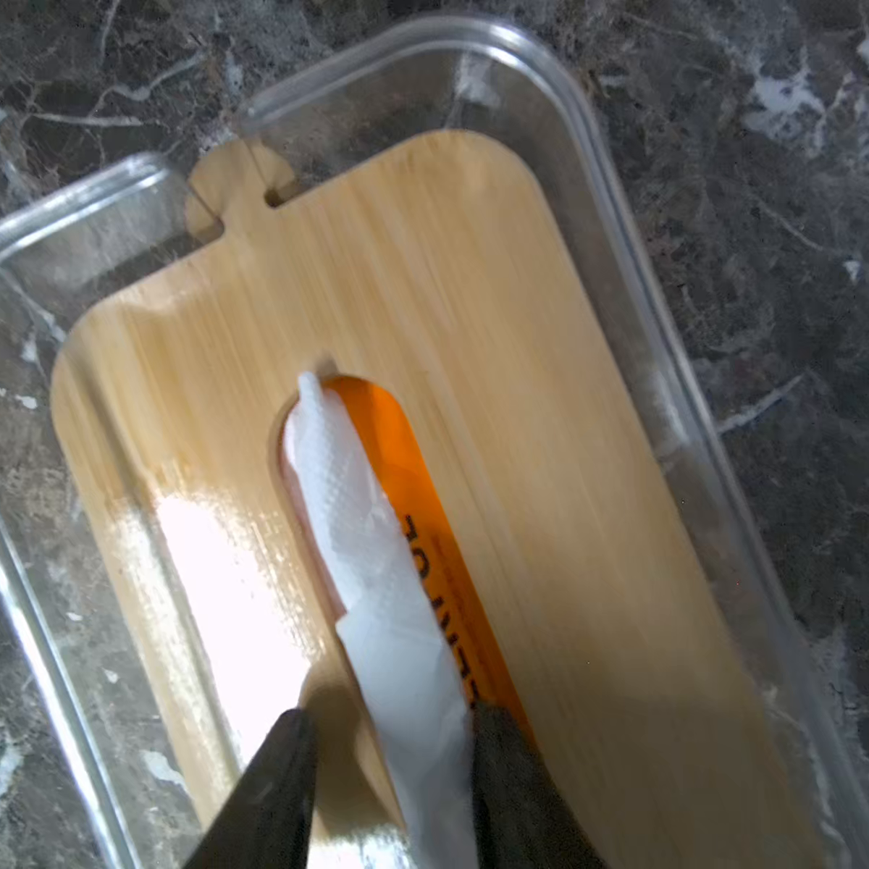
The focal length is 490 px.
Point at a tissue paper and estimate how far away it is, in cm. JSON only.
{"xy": [390, 631], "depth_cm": 8.8}
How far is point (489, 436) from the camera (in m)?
0.095
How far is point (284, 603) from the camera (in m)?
0.095
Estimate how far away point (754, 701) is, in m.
0.090
